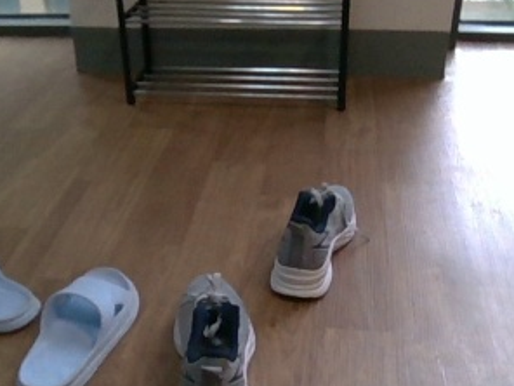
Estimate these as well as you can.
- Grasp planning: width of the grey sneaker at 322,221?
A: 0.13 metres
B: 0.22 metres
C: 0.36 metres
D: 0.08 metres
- D
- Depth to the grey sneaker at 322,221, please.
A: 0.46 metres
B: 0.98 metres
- B
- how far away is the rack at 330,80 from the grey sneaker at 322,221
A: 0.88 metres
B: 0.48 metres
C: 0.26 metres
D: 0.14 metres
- A
